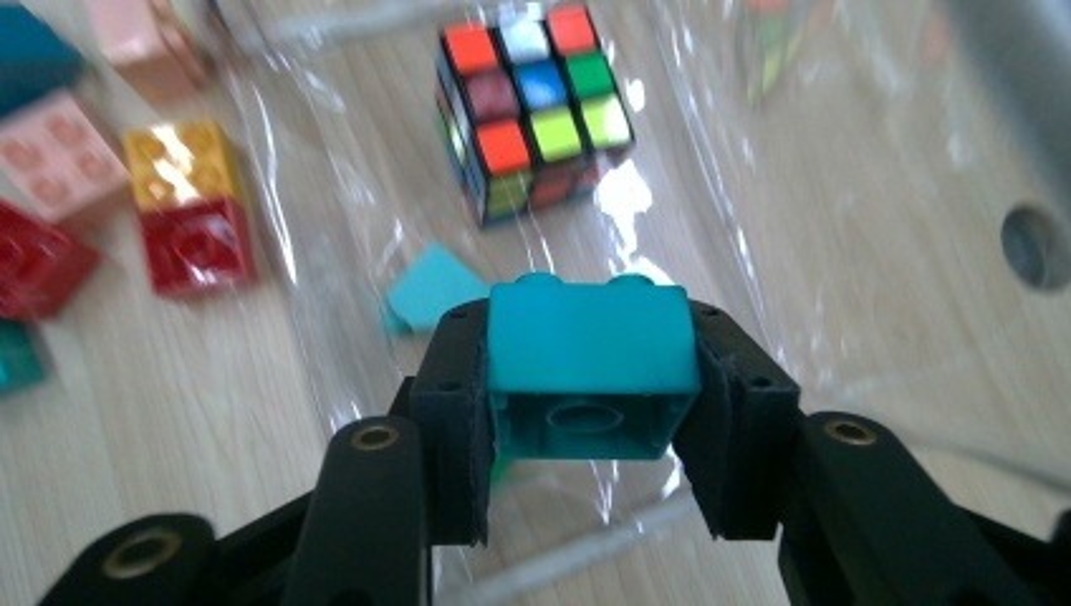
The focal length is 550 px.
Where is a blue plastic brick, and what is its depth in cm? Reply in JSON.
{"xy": [592, 367], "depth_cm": 8.6}
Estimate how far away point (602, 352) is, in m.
0.088
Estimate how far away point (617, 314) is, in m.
0.092
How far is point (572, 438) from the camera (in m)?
0.098
